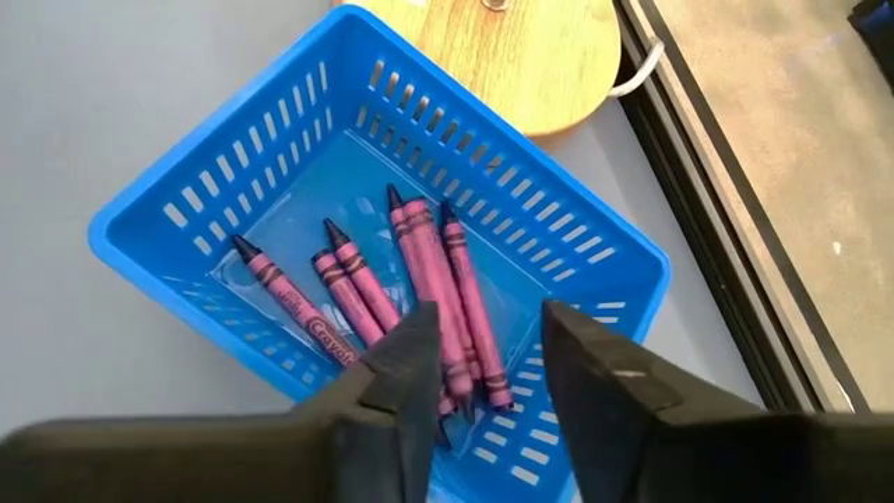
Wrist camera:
Looking at this photo, which side of the pink crayon at x=284, y=291 holds the purple-pink crayon at x=454, y=235, right or left?
A. left B. right
=> B. right
Pushing the pink crayon at x=284, y=291 away from the purple-pink crayon at x=454, y=235: left or right, camera view?
A. right B. left
=> B. left
